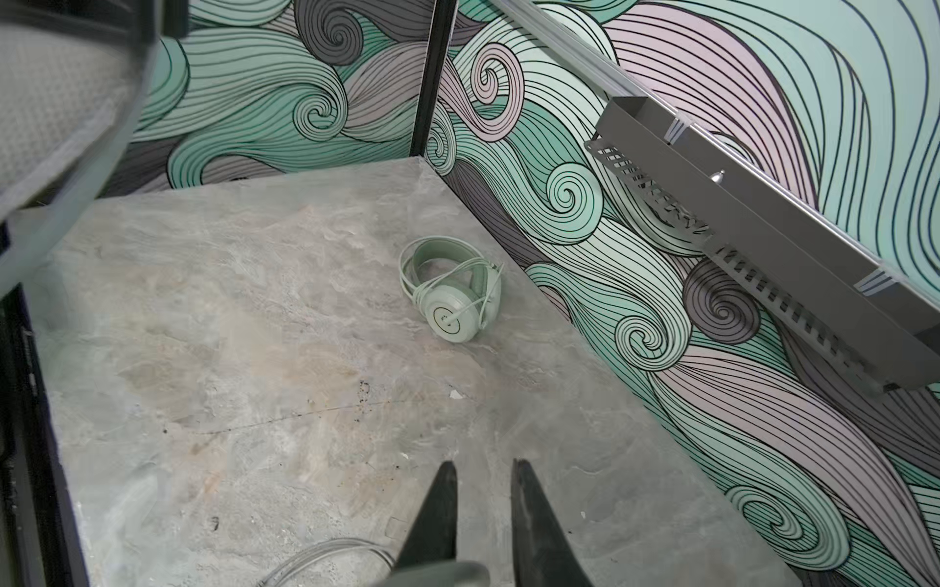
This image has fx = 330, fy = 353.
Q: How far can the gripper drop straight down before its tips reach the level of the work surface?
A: 393 mm.
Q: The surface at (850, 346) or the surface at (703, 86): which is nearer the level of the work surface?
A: The surface at (850, 346).
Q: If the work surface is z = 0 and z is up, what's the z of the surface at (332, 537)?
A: 0 mm.
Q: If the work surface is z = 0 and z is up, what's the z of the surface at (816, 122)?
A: 461 mm.
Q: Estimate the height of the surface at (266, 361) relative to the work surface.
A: 0 mm.
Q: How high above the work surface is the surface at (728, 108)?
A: 428 mm.
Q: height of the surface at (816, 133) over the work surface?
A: 453 mm.
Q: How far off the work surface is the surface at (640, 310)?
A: 123 mm.
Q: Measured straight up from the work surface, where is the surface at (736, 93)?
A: 444 mm.
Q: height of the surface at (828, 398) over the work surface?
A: 234 mm.
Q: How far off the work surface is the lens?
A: 492 mm.
